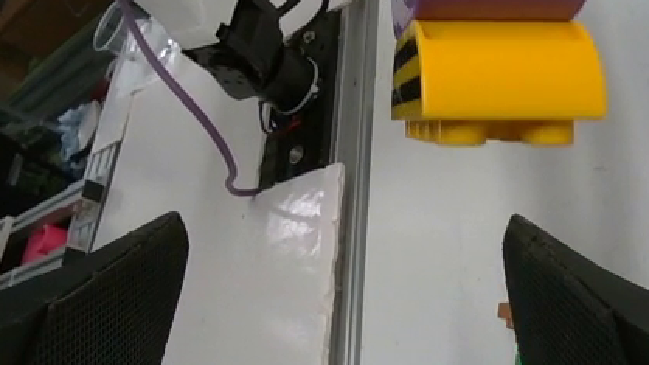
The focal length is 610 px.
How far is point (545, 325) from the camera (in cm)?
11.3
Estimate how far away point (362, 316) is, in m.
0.490
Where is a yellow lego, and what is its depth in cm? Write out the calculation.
Position in the image: (474, 81)
Edges: (498, 139), (499, 22)
Size in pixels = √((499 − 498)² + (139 − 22)²) = 117 px
True size ≈ 2.1 cm
Distance from the camera = focal length × true size ÷ size in pixels = 610 × 2.1 ÷ 117 = 10.9 cm
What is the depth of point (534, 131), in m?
0.108
